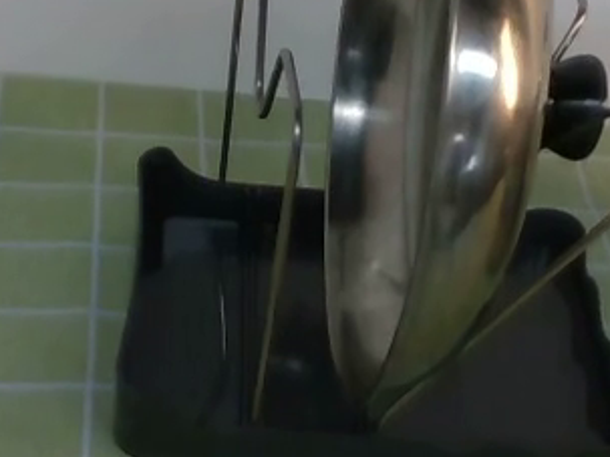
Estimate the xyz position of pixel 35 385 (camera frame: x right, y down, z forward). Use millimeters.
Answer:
(-108, 63, 492)

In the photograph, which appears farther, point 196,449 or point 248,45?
point 248,45

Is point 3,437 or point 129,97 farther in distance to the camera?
point 129,97

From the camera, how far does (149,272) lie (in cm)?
55.2

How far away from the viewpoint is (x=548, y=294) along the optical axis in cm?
57.5

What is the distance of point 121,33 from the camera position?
0.643 metres

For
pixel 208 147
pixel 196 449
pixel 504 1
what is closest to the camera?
pixel 504 1

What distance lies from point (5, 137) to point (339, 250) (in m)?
0.196

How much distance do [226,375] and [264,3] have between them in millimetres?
211

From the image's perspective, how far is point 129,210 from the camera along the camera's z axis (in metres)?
0.585

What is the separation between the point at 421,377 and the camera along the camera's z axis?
16.49 inches

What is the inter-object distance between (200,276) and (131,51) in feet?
0.504

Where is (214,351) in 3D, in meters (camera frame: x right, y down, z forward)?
(-0.039, 0.053, 0.522)

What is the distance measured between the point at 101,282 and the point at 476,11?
24.9 cm

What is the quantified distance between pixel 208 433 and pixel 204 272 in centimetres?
11.9

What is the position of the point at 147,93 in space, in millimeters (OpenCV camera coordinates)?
(-84, -72, 660)

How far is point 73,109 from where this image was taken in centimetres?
64.1

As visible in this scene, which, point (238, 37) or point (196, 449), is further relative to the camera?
point (238, 37)

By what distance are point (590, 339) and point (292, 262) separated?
14.3 centimetres

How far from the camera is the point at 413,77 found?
50.6 centimetres

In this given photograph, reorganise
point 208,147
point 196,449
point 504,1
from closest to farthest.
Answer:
1. point 504,1
2. point 196,449
3. point 208,147

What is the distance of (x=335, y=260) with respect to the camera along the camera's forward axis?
1.707 feet

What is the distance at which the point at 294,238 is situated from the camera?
0.586 meters
